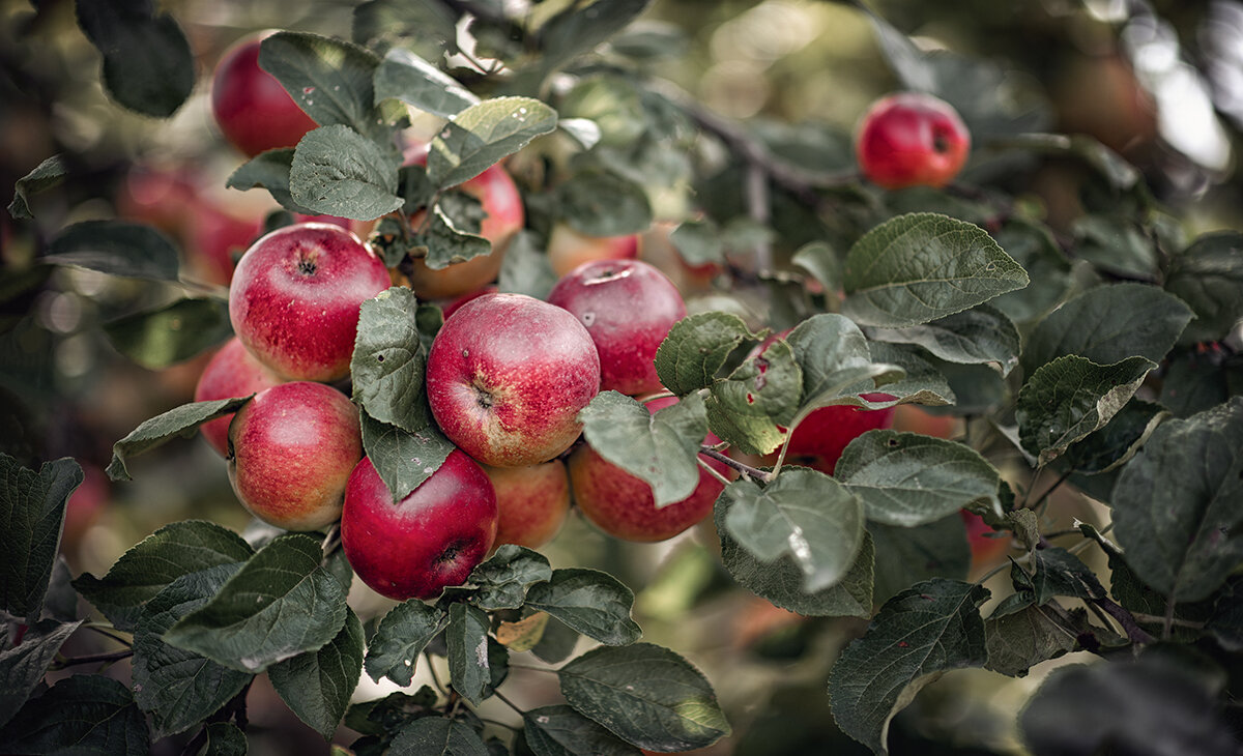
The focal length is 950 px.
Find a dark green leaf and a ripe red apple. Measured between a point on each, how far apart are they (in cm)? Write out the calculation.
Dark green leaf: pixel (924, 270), depth: about 41.9 cm
Ripe red apple: pixel (511, 379), depth: about 36.5 cm
Offset in the image plane: about 18.2 cm
Depth offset = 41.9 - 36.5 = 5.4 cm
Distance = sqrt(offset in the image plane^2 + depth offset^2) = sqrt(18.2^2 + 5.4^2) = 19.0 cm
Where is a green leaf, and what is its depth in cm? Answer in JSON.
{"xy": [267, 609], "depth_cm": 36.5}
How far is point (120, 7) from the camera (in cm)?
51.4
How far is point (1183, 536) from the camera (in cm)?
35.3
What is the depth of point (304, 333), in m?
0.392
